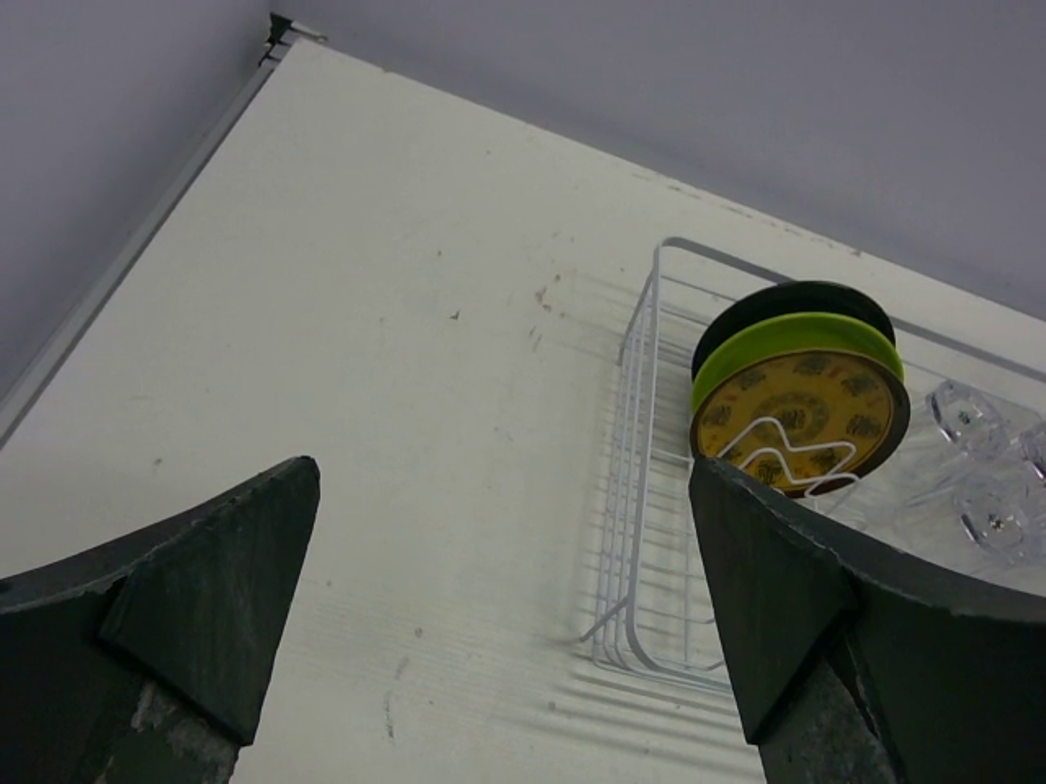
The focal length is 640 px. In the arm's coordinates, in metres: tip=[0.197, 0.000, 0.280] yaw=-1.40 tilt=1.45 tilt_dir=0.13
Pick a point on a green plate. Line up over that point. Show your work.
Green plate: at (793, 334)
Where the gripper would land: (381, 695)
Error right in the picture ≈ 0.234 m
Error up in the picture ≈ 0.213 m
Picture right, in the arm's axes = (cos(yaw), sin(yaw)) = (cos(-1.40), sin(-1.40)) = (0.170, -0.985)
Picture up, in the arm's axes = (-sin(yaw), cos(yaw)) = (0.985, 0.170)
Move = error right × picture right + error up × picture up = 0.234 × (0.170, -0.985) + 0.213 × (0.985, 0.170) = (0.250, -0.194) m
Goal = tip + move = (0.197, 0.000) + (0.250, -0.194) = (0.447, -0.194) m
Length of the move = √(0.250² + (-0.194)²) = 0.316 m
Lined up already (within 0.02 m)? 0.316 ≥ 0.02, so no
